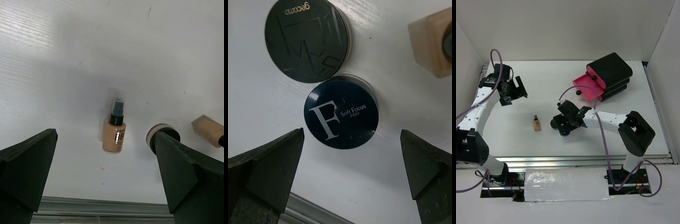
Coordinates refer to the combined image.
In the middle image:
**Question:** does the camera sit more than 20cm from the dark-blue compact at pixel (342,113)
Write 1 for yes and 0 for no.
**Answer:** 0

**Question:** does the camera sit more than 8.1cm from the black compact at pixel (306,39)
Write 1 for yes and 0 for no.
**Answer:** 1

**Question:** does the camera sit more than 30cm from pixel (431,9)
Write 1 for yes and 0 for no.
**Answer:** 0

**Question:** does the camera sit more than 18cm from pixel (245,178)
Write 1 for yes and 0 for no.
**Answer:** 0

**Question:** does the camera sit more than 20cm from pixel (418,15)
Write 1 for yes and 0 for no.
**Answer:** 0

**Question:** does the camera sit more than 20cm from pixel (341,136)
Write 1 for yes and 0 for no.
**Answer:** 0

